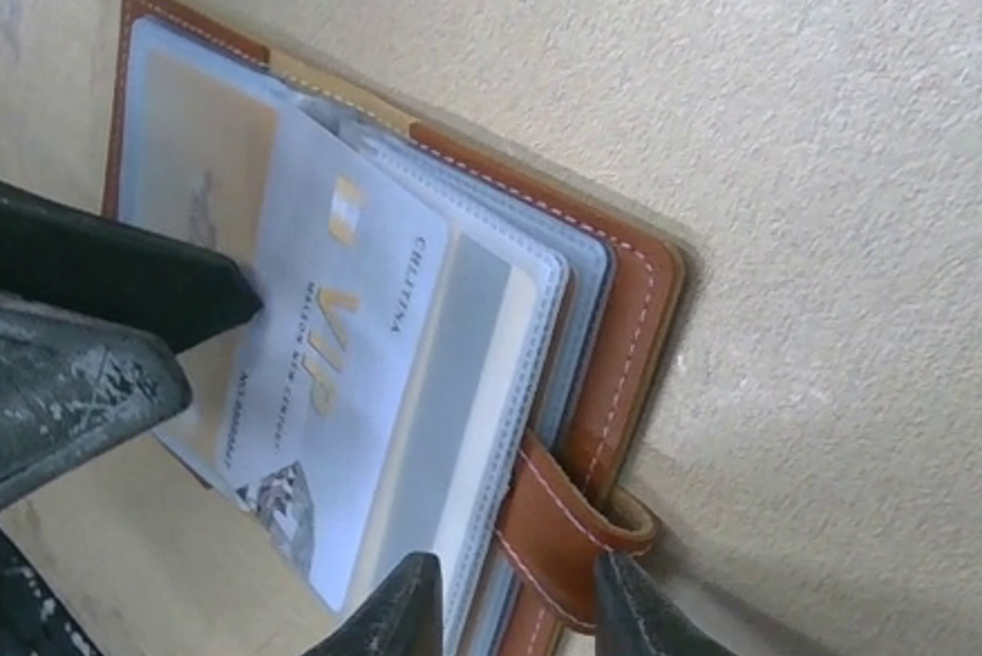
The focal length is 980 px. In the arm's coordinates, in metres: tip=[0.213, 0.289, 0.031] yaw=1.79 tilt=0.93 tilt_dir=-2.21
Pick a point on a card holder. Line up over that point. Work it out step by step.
Card holder: pixel (569, 520)
Going straight down, the gripper lands at: (562, 551)
Offset right in the picture ~ 0.001 m
Offset up in the picture ~ 0.006 m
Picture right, in the arm's axes = (cos(yaw), sin(yaw)) = (cos(1.79), sin(1.79)) = (-0.217, 0.976)
Picture up, in the arm's axes = (-sin(yaw), cos(yaw)) = (-0.976, -0.217)
Move = offset right * picture right + offset up * picture up = 0.001 * (-0.217, 0.976) + 0.006 * (-0.976, -0.217) = (-0.006, 0.000) m
Target = tip + move = (0.213, 0.289) + (-0.006, 0.000) = (0.207, 0.289) m
Distance to move = sqrt((-0.006)**2 + 0.000**2) = 0.006 m
Lined up before moving (within 0.02 m)? 0.006 < 0.02, so yes
